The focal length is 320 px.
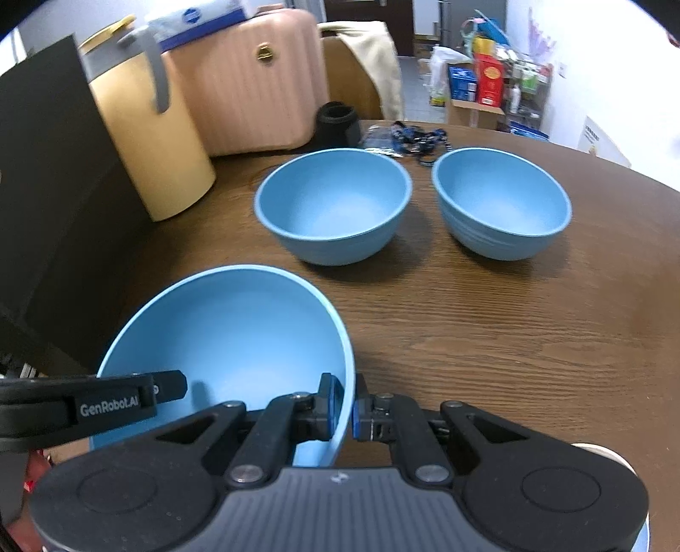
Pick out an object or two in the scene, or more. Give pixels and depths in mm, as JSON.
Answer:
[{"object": "cream cylindrical container", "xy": [149, 140], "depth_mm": 316}, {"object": "black cup", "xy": [336, 121], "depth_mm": 406}, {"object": "brown wooden worktop", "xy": [510, 340], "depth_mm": 259}, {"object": "pink ribbed suitcase", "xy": [247, 85], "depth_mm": 363}, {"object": "wide shallow blue bowl", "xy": [230, 340], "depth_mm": 192}]

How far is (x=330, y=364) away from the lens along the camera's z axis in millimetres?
163

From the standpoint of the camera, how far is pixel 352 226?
1.144 feet

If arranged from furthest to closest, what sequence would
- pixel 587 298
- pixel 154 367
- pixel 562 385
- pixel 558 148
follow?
pixel 558 148
pixel 587 298
pixel 562 385
pixel 154 367

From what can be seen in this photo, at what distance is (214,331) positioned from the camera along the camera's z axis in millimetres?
189

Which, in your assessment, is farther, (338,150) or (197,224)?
(197,224)

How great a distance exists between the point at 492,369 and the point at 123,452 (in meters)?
0.266

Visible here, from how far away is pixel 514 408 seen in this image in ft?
0.740

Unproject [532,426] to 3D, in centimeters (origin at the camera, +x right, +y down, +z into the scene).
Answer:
(16.0, 9.9, 21.4)

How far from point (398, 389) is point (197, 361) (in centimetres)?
15.6

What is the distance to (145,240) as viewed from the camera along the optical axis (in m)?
0.390

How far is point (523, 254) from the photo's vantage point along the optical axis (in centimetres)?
26.1

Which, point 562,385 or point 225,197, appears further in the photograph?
point 225,197

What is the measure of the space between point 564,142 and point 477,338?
1708 mm

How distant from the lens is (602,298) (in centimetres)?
26.7

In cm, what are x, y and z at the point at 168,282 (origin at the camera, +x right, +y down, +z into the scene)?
(-21.0, -3.1, 34.6)

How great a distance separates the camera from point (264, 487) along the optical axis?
52mm

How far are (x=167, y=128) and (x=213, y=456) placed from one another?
16.79 inches
